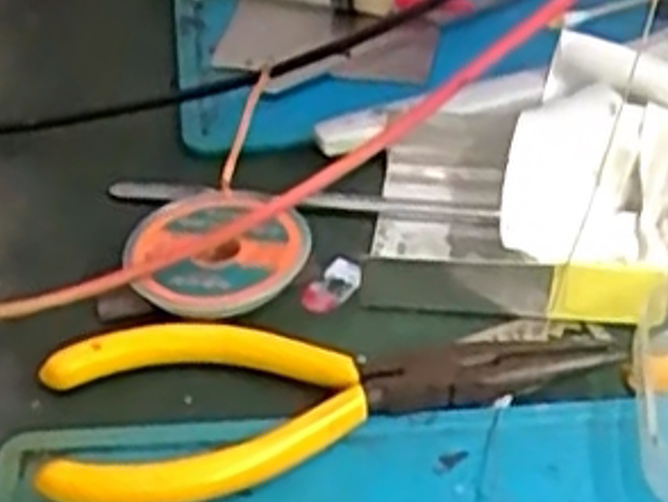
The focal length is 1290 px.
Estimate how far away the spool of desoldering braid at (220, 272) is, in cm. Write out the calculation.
Edge pixels: (122, 253), (311, 253)
Real size: about 4.7 cm
Size in pixels = 311 - 122 = 189 px
Depth = focal length * real size / size in pixels = 1290 * 4.7 / 189 = 32.1 cm
